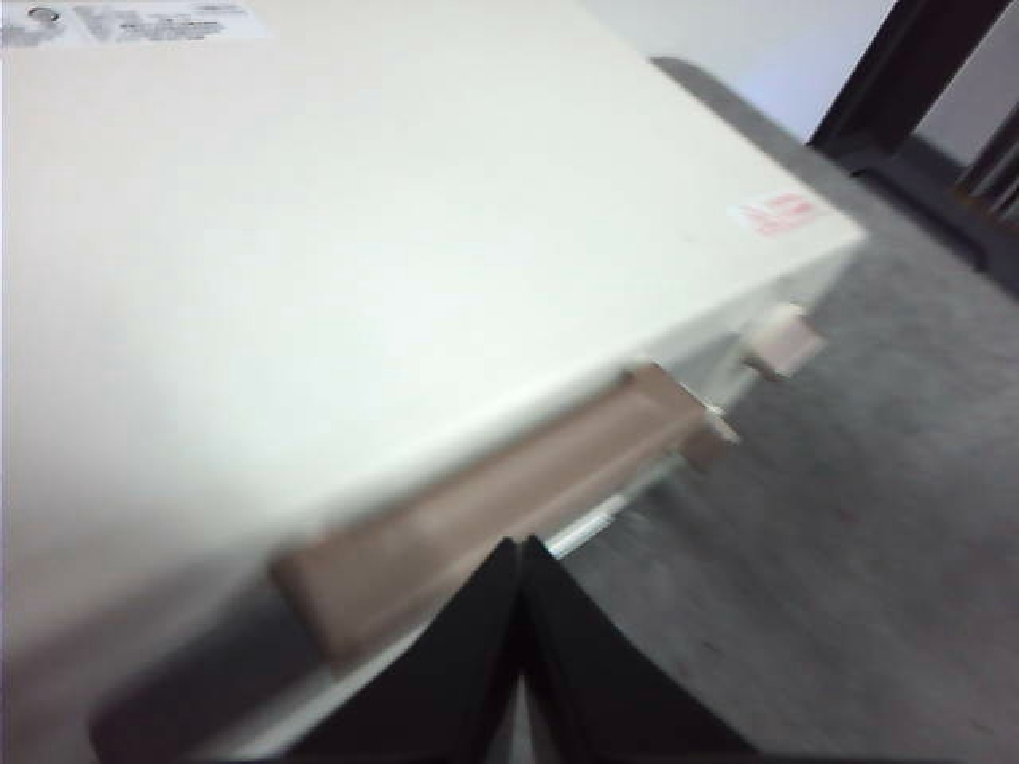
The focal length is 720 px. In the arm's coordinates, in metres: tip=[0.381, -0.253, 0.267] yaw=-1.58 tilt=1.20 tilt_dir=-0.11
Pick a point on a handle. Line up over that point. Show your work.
Handle: pixel (495, 495)
Where the gripper would land: (488, 642)
Offset right in the image ≈ 0.003 m
Offset up in the image ≈ 0.045 m
Image right, in the arm's axes = (cos(yaw), sin(yaw)) = (cos(-1.58), sin(-1.58)) = (-0.009, -1.000)
Image up, in the arm's axes = (-sin(yaw), cos(yaw)) = (1.000, -0.009)
Move = offset right × image right + offset up × image up = 0.003 × (-0.009, -1.000) + 0.045 × (1.000, -0.009) = (0.045, -0.003) m
New position = tip + move = (0.381, -0.253) + (0.045, -0.003) = (0.426, -0.256) m
Length of the move = √(0.045² + (-0.003)²) = 0.045 m
Lined up to begin with (within 0.02 m)? 0.045 ≥ 0.02, so no
